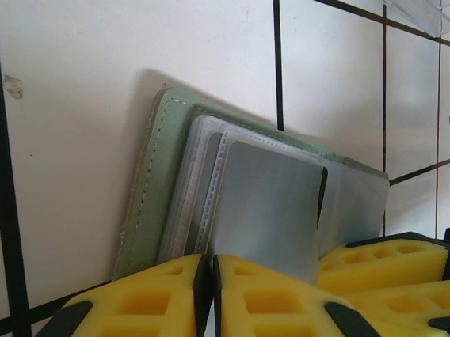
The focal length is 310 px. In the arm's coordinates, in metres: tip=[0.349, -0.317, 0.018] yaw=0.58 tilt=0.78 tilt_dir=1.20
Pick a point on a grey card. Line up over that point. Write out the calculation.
Grey card: pixel (265, 215)
Going straight down, the gripper lands at: (182, 256)
Error right in the picture ≈ 0.023 m
Error up in the picture ≈ 0.013 m
Picture right, in the arm's axes = (cos(yaw), sin(yaw)) = (cos(0.58), sin(0.58)) = (0.836, 0.548)
Picture up, in the arm's axes = (-sin(yaw), cos(yaw)) = (-0.548, 0.836)
Move = error right × picture right + error up × picture up = 0.023 × (0.836, 0.548) + 0.013 × (-0.548, 0.836) = (0.012, 0.023) m
New position = tip + move = (0.349, -0.317) + (0.012, 0.023) = (0.361, -0.294) m
Distance to move = √(0.012² + 0.023²) = 0.026 m
Lined up already (within 0.02 m)? 0.026 ≥ 0.02, so no
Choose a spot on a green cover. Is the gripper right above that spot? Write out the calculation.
Green cover: pixel (177, 105)
Going straight down, the gripper lands at: (182, 256)
Error right in the picture ≈ -0.008 m
Error up in the picture ≈ 0.048 m
Picture right, in the arm's axes = (cos(yaw), sin(yaw)) = (cos(0.58), sin(0.58)) = (0.836, 0.548)
Picture up, in the arm's axes = (-sin(yaw), cos(yaw)) = (-0.548, 0.836)
Move = error right × picture right + error up × picture up = -0.008 × (0.836, 0.548) + 0.048 × (-0.548, 0.836) = (-0.033, 0.036) m
New position = tip + move = (0.349, -0.317) + (-0.033, 0.036) = (0.316, -0.281) m
Distance to move = √((-0.033)² + 0.036²) = 0.049 m
Lined up (within 0.02 m)? 0.049 ≥ 0.02, so no
